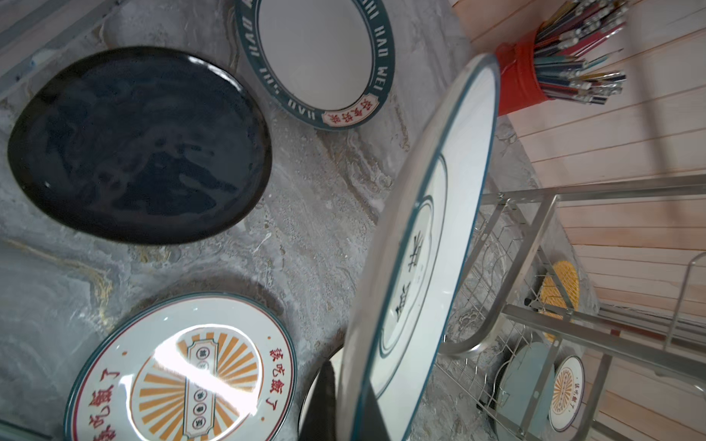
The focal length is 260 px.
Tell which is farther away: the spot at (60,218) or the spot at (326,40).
the spot at (326,40)
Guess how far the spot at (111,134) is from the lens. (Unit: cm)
about 21.8 cm
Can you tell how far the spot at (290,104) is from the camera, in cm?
about 29.3 cm
